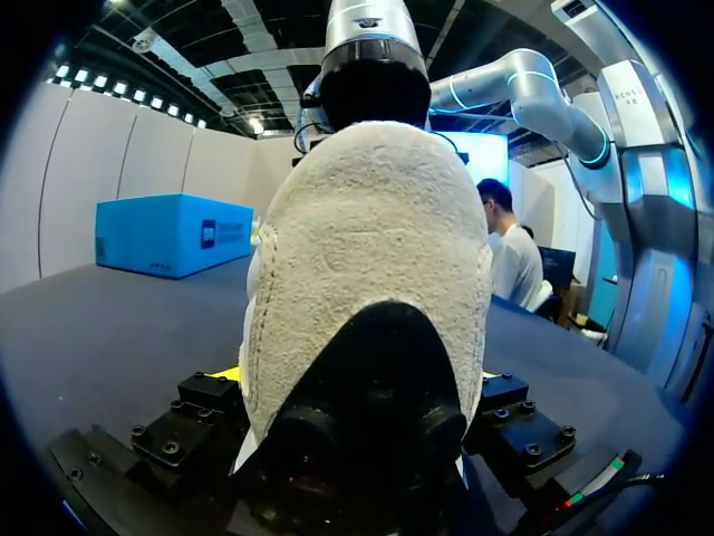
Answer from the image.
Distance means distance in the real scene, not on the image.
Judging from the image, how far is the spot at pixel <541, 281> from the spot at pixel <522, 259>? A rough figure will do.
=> Somewhere around 8 inches.
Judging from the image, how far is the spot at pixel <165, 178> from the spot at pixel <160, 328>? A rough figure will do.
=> Somewhere around 92 inches.
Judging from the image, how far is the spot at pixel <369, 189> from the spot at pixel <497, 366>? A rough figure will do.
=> Somewhere around 8 inches.
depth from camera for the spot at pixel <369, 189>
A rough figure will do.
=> Somewhere near 2 inches.
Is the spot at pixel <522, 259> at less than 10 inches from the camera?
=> No.
